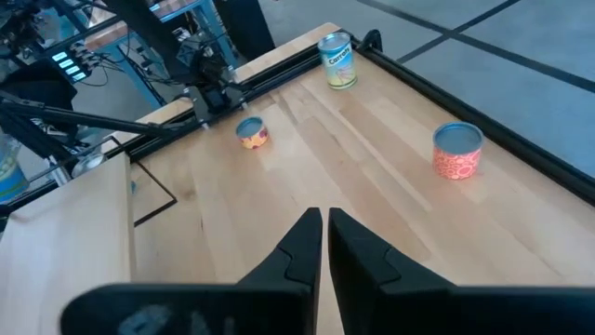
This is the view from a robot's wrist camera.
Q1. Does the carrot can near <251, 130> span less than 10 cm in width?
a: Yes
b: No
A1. a

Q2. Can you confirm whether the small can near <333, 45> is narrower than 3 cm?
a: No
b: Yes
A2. a

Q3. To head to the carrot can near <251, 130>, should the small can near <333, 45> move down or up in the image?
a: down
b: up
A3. a

